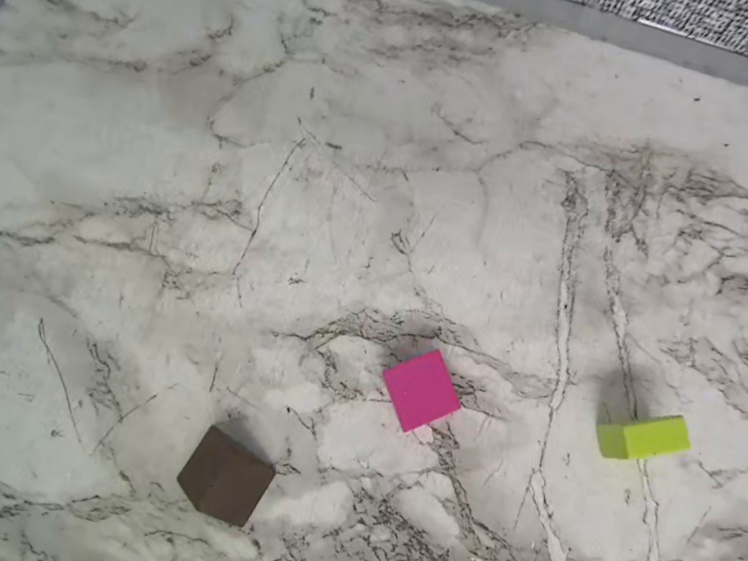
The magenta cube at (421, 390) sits 261 mm from the camera.
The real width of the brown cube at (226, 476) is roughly 38 mm.
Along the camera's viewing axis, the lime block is 248 mm out.
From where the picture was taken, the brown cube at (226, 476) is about 246 mm away.
